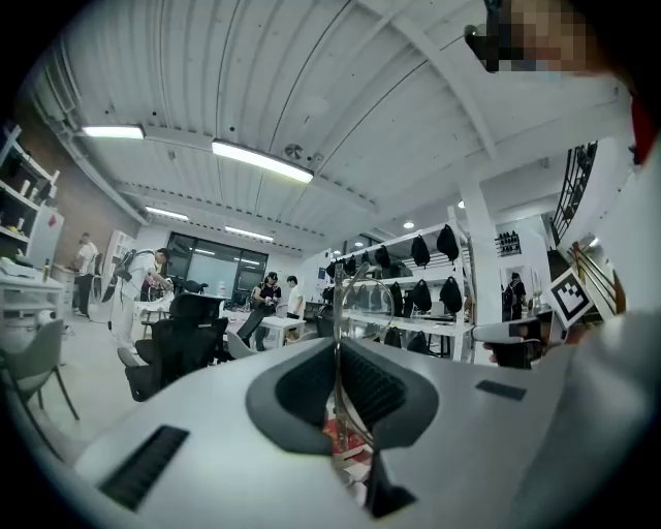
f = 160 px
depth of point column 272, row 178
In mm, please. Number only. 2194
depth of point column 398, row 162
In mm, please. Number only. 1712
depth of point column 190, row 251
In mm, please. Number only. 3459
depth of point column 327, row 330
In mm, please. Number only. 1621
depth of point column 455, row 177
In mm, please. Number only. 1511
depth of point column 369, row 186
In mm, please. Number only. 2233
